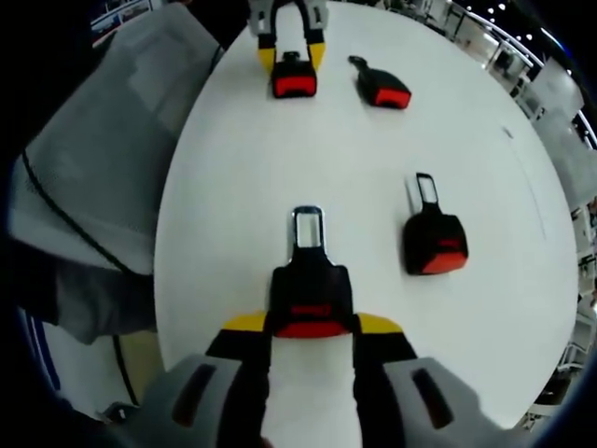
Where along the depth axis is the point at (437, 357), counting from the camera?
approximately 4.4 in

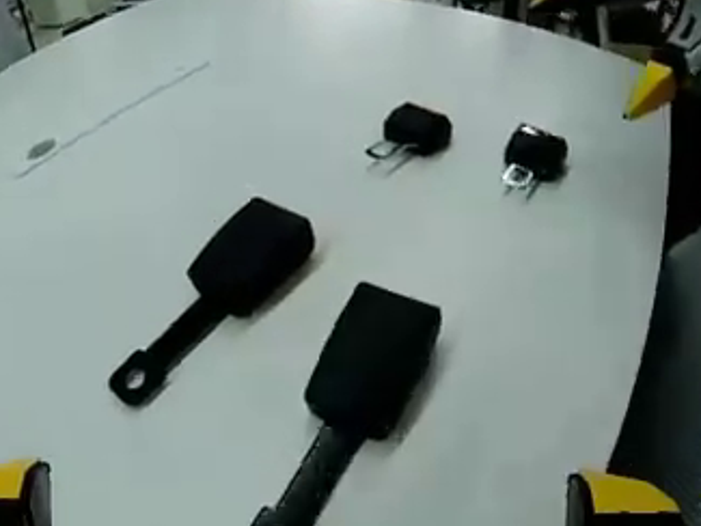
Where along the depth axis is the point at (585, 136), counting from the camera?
approximately 17.4 in

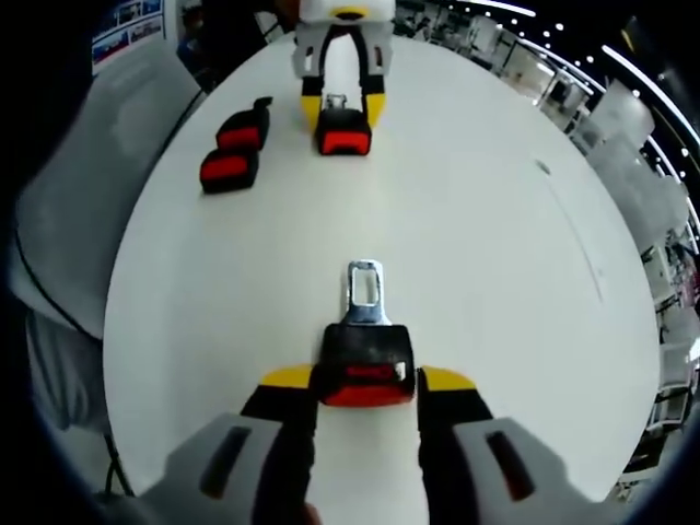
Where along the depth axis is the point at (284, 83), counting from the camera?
approximately 11.6 in

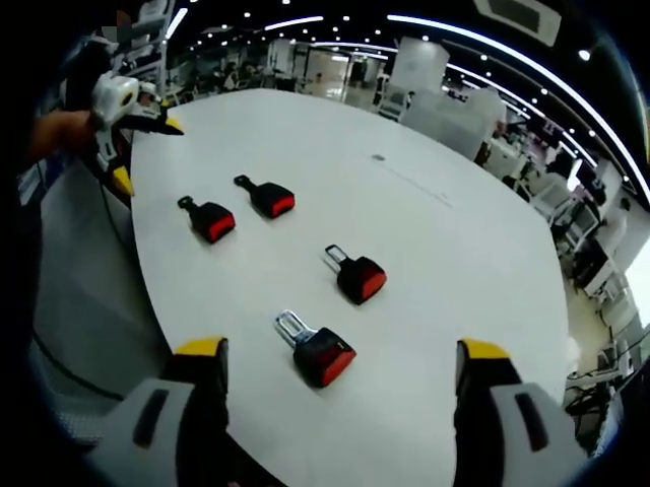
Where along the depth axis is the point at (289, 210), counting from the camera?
approximately 13.6 in

